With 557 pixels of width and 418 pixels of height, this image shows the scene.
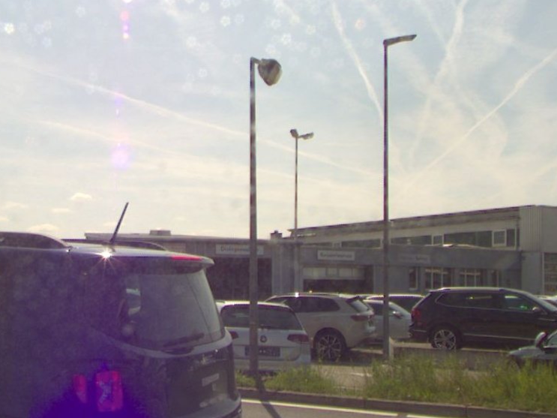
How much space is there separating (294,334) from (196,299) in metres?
7.87

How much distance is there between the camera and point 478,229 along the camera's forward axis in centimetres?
5579

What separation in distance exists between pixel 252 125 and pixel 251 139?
0.19 meters

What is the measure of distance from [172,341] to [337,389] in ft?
19.7

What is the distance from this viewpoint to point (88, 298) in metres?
3.08

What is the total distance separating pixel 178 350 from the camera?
3297mm

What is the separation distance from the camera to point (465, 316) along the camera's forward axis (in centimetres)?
2016

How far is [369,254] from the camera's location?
4442 cm

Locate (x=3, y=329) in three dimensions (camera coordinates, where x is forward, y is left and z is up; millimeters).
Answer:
(3036, 1189, -505)

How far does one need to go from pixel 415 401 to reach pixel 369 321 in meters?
12.4

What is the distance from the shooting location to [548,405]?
814cm

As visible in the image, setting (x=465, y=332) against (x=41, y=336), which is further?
(x=465, y=332)

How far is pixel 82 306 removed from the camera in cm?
300

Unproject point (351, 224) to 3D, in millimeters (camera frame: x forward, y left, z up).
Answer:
(66699, -5872, -1332)

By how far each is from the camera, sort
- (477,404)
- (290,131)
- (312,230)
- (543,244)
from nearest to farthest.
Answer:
(477,404)
(290,131)
(543,244)
(312,230)

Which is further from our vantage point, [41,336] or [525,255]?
[525,255]

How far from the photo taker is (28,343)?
295 centimetres

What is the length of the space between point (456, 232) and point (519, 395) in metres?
49.6

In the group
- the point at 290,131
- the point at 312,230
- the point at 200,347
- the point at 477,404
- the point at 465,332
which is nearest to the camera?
the point at 200,347

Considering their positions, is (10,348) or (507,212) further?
(507,212)

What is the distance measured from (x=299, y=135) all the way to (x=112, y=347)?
3912cm

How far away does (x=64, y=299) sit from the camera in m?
3.01

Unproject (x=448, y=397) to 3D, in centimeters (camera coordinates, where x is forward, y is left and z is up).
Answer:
(852, -178, -197)
